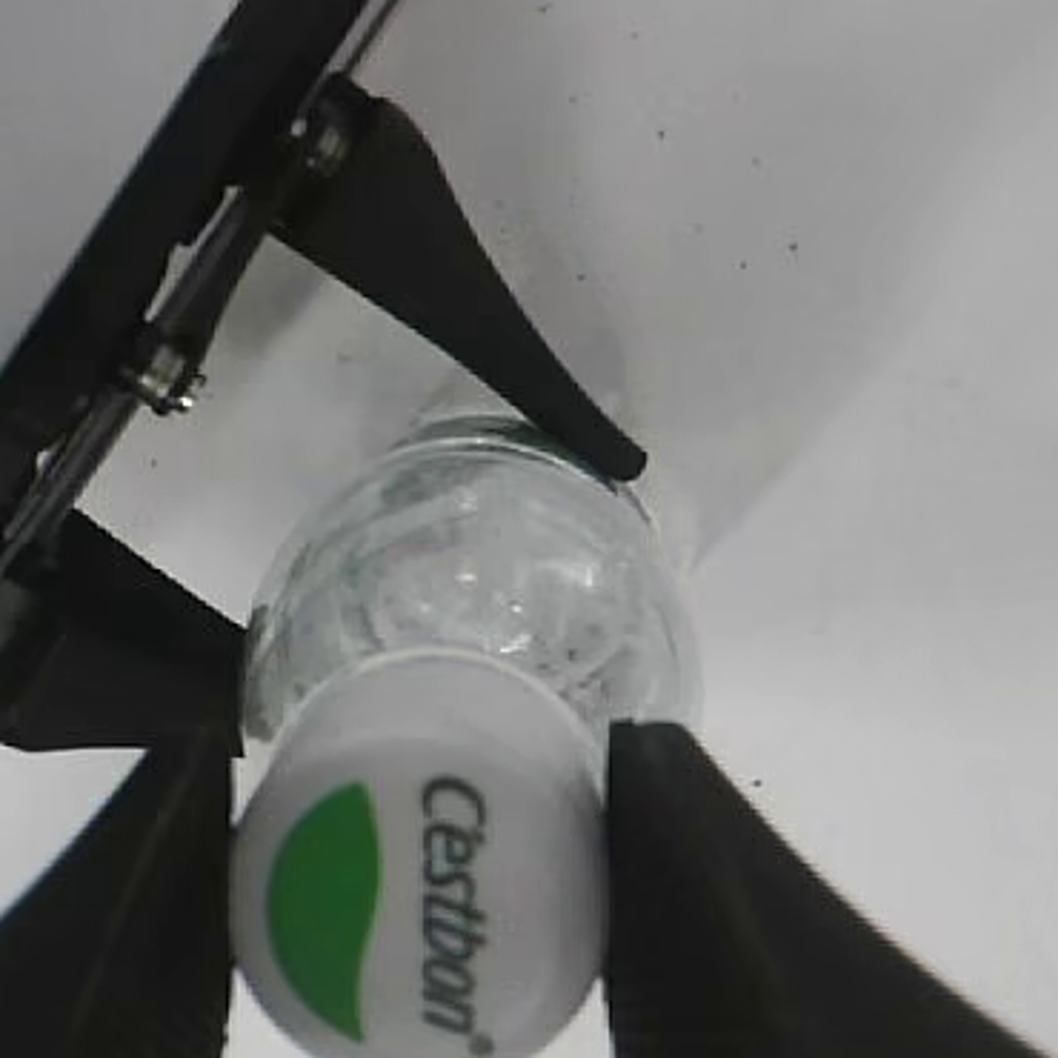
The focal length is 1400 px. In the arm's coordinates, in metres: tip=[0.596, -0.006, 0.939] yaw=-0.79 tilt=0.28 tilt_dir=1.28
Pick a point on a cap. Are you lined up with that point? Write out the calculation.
Cap: at (418, 905)
Spot straight below the gripper: (425, 831)
Error right in the picture ≈ 0.000 m
Error up in the picture ≈ -0.001 m
Picture right, in the arm's axes = (cos(yaw), sin(yaw)) = (cos(-0.79), sin(-0.79)) = (0.704, -0.710)
Picture up, in the arm's axes = (-sin(yaw), cos(yaw)) = (0.710, 0.704)
Move = error right × picture right + error up × picture up = 0.000 × (0.704, -0.710) + (-0.001) × (0.710, 0.704) = (-0.001, -0.001) m
Goal = tip + move = (0.596, -0.006) + (-0.001, -0.001) = (0.595, -0.007) m
Length of the move = √((-0.001)² + (-0.001)²) = 0.001 m
Lined up (within 0.02 m)? 0.001 < 0.02, so yes
